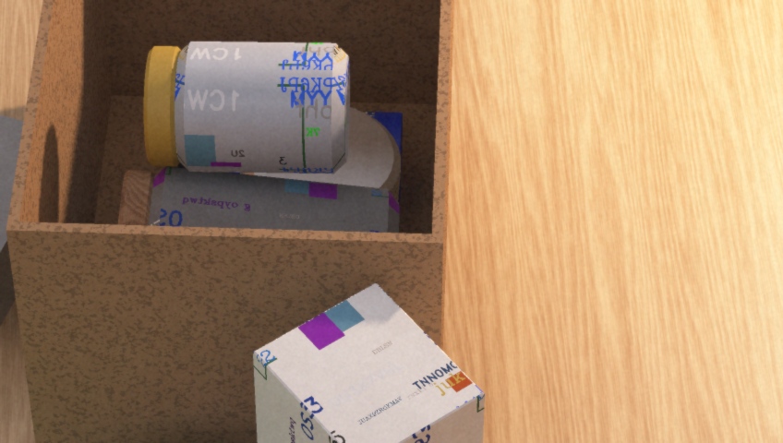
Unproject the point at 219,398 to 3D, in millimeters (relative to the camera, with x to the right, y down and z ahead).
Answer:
(-84, 86, 1499)

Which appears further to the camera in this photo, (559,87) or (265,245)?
(559,87)

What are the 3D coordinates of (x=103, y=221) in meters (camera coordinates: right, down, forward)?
(-0.159, 0.000, 1.705)

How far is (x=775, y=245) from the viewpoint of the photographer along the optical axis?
1.698 meters

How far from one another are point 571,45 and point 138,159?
0.868ft

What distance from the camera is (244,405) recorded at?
4.929 ft

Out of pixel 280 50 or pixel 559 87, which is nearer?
pixel 280 50

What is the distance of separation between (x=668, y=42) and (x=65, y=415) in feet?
1.563

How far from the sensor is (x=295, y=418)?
1379mm

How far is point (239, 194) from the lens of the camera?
4.954ft

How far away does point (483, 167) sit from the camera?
1.737 meters

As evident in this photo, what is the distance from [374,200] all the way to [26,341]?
0.607ft

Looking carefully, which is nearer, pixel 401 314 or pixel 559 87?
pixel 401 314

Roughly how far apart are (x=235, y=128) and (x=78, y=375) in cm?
14.1

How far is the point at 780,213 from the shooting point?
5.624 ft

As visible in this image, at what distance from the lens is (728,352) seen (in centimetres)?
164.8

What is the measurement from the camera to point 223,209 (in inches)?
59.15

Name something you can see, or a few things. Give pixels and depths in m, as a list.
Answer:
- jar (247, 107): 1.488 m
